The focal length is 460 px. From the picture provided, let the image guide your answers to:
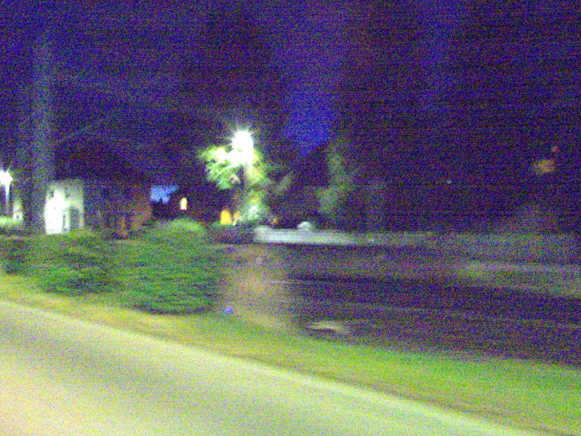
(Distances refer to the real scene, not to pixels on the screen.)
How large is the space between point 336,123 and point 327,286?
10.9m

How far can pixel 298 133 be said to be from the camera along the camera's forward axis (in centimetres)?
2824

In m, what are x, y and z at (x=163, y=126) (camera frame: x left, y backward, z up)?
(7.62, -26.58, 5.37)

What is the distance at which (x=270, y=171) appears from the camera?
27.5m

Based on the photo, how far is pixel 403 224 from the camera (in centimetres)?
2146

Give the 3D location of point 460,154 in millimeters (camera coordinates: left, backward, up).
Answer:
(-6843, -19692, 2525)

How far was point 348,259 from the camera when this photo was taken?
15.2 meters

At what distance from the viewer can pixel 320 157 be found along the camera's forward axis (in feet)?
148

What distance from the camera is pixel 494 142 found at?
19806 mm

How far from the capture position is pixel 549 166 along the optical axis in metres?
18.7

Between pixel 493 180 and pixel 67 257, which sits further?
pixel 493 180

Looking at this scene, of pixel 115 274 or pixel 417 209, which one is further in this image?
pixel 417 209

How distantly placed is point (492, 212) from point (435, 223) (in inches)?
106

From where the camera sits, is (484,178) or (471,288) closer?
(471,288)

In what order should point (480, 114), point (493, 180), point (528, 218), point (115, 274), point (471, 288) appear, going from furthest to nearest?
point (528, 218), point (480, 114), point (493, 180), point (471, 288), point (115, 274)

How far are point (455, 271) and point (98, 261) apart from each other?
384 inches

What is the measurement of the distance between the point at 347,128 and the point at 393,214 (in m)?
4.42

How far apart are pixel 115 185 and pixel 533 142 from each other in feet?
122

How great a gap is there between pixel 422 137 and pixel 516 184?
4531 mm

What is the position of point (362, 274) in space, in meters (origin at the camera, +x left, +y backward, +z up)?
(-2.24, -14.88, -1.72)

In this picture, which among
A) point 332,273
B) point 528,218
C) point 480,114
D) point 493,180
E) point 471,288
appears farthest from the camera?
point 528,218

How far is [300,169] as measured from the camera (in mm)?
45274

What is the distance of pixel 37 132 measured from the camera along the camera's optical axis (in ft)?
35.6
